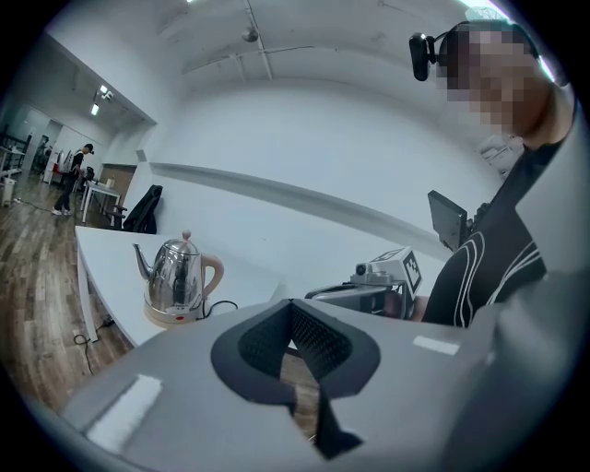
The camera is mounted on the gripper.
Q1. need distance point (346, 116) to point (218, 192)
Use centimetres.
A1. About 144.1 centimetres

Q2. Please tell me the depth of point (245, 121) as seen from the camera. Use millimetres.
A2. About 1150 millimetres

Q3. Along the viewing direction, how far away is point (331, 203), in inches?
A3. About 42.7 inches

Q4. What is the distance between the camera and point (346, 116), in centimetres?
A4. About 102.6 centimetres

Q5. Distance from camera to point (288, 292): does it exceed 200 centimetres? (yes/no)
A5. No

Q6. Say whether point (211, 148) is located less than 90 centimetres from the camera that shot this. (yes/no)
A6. No

